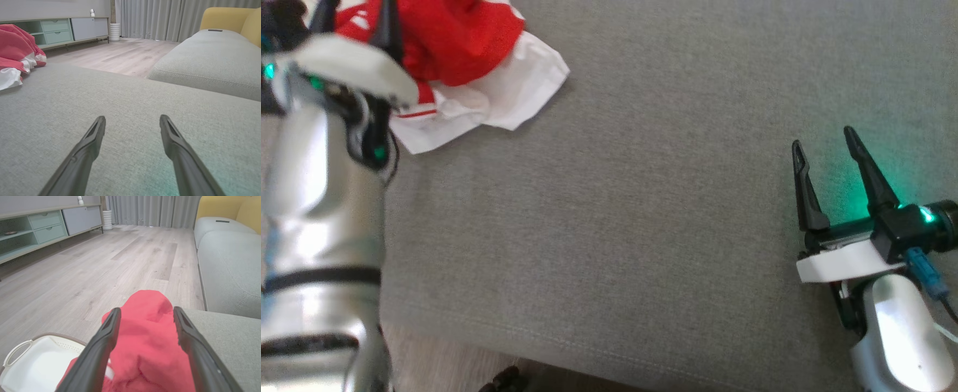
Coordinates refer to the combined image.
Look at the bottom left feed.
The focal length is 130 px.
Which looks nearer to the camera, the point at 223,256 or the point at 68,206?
the point at 223,256

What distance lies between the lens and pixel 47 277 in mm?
1323

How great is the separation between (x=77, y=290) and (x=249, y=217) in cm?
219.9

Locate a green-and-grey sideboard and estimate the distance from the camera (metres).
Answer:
(26,231), 1.487 metres

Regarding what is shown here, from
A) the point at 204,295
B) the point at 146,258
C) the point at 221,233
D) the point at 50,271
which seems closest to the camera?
the point at 204,295

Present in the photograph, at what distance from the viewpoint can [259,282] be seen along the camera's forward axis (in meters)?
0.436

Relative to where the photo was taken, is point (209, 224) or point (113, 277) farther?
point (209, 224)

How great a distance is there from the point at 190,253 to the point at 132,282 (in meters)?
1.041

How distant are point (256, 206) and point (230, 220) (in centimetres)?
29.7

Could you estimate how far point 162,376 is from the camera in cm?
9.8

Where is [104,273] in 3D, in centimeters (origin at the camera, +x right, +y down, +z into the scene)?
(-24.3, -19.8, 133.4)

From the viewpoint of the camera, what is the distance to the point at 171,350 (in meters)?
0.107

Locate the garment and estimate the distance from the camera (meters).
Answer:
[146, 348], 0.113 meters

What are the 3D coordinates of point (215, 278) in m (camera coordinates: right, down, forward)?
(0.440, -0.081, 0.646)

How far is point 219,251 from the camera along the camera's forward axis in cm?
77.0

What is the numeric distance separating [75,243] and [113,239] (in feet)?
2.036

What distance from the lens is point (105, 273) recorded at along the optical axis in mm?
1333

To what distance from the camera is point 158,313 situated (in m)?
0.160

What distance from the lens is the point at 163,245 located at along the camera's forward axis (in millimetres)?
2045
